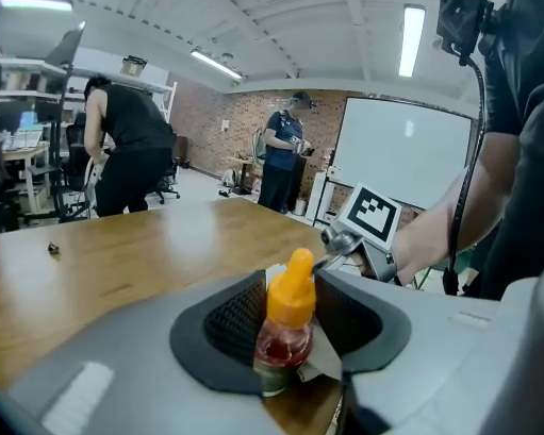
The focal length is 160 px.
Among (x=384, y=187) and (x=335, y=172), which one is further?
(x=335, y=172)

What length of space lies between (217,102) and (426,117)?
471.6cm

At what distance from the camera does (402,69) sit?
1.069 m

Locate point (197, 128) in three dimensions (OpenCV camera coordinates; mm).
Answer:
(-2348, -2649, 4291)

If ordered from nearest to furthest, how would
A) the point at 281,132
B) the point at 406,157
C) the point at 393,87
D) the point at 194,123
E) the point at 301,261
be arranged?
1. the point at 301,261
2. the point at 406,157
3. the point at 281,132
4. the point at 393,87
5. the point at 194,123

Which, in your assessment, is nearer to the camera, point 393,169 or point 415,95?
point 393,169

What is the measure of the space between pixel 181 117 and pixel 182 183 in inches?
130.45

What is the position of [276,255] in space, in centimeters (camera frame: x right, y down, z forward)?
(0.9, 9.2, 38.5)

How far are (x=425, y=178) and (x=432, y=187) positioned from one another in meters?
0.104

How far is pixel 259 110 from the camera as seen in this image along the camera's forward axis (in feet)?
10.391

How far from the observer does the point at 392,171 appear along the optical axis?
110.9cm

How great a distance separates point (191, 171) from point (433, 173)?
517.1 centimetres

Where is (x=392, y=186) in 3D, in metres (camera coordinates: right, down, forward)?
(1.026, -0.241, 1.136)

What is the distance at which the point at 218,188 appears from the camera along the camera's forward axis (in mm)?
3365

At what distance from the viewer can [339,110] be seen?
2329 millimetres

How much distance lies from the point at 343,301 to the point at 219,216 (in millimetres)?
497

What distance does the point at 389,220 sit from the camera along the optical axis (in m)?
0.155

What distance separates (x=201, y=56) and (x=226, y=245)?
3227mm

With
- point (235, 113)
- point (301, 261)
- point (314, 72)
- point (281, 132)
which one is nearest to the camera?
point (301, 261)

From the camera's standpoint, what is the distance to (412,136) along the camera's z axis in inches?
36.75

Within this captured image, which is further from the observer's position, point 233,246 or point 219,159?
point 219,159

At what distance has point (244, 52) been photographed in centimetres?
216.8

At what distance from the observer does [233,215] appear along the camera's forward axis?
55.3 centimetres
